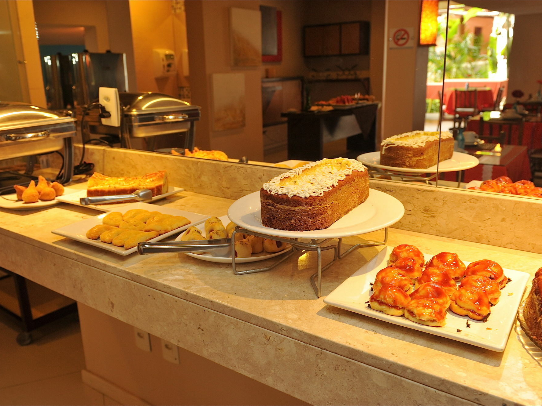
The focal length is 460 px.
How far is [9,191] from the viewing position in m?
1.70

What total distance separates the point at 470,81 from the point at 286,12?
0.52m

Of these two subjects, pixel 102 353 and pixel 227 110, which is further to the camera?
pixel 102 353

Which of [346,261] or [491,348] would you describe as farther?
[346,261]

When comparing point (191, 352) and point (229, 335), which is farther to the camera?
point (191, 352)

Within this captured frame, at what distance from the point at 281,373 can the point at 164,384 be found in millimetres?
1009

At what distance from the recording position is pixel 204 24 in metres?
1.49

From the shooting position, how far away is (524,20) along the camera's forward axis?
0.96m

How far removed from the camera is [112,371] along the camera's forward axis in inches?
73.6

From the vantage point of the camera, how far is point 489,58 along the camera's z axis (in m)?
0.99

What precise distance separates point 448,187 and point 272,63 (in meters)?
0.58

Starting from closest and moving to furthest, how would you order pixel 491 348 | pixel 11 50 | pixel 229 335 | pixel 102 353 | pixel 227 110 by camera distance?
1. pixel 491 348
2. pixel 229 335
3. pixel 227 110
4. pixel 102 353
5. pixel 11 50

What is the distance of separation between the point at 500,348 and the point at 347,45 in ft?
2.57

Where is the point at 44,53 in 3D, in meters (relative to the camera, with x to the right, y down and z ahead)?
(-1.04, -0.69, 2.13)

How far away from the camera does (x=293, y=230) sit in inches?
36.9

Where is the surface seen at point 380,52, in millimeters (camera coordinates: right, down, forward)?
(269, -371, 1124)

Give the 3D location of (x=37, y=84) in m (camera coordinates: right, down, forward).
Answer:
(-1.13, -0.57, 2.24)

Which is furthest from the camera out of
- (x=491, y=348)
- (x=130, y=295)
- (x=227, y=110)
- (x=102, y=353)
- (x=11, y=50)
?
(x=11, y=50)

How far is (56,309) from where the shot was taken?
91.8 inches

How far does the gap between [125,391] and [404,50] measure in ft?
5.30

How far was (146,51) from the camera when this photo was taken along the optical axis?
1.64 metres

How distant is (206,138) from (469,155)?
0.88 m

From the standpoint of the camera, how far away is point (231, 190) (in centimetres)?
160
